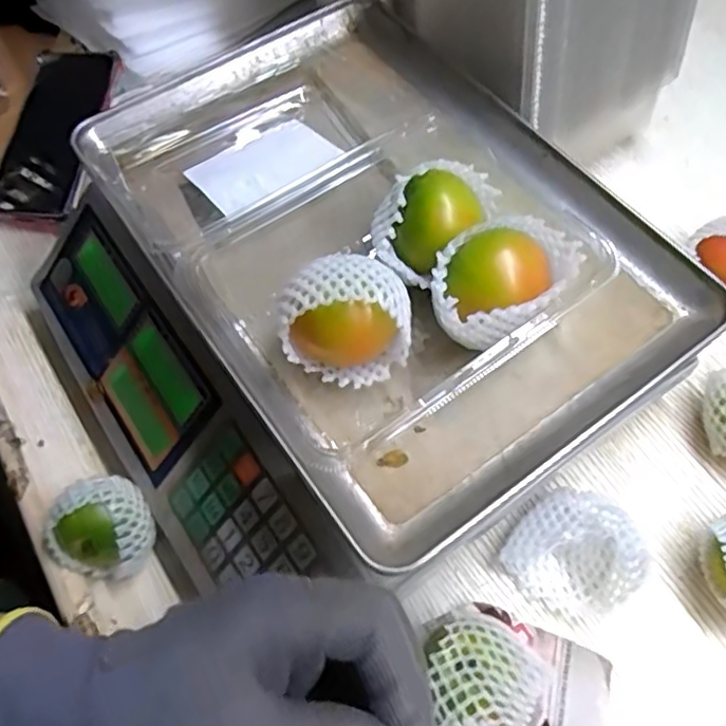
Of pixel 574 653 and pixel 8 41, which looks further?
pixel 8 41

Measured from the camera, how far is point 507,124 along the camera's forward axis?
1.283 feet

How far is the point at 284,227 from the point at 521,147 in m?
0.151

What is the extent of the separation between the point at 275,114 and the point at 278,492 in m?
0.241

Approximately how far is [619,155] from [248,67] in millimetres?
307

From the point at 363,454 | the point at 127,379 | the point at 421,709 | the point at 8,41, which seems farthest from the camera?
the point at 8,41

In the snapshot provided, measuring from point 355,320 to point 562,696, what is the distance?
0.232 m

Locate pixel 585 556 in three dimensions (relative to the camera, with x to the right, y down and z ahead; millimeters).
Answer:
(136, 118, 396)

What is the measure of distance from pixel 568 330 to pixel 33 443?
366 millimetres

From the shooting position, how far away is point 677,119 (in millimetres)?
559

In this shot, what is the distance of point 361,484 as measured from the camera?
307mm

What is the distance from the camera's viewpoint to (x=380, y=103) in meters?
0.416

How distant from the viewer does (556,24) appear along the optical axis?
1.258ft

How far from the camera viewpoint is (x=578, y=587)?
0.388 metres

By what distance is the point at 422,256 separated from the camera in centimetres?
31.7

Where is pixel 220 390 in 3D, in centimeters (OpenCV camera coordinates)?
(-8.1, 1.6, 36.6)

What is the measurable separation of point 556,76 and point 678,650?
36.0 cm

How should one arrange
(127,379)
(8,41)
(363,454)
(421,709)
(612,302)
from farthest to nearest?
(8,41) > (127,379) > (612,302) > (363,454) > (421,709)

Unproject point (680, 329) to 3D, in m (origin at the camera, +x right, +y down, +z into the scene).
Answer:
(0.162, -0.017, 0.331)

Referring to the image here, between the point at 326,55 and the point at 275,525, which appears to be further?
the point at 326,55

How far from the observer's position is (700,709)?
369mm

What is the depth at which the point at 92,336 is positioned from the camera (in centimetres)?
44.2
